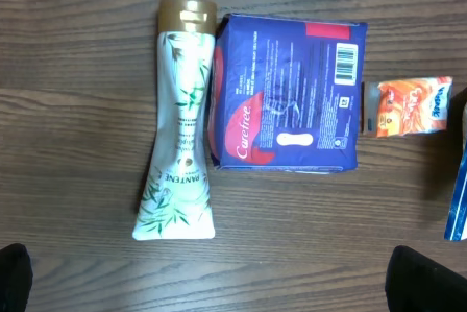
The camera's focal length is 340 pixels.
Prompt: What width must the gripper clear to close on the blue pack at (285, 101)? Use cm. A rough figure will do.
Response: 12 cm.

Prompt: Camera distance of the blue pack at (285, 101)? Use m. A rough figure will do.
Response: 0.27 m.

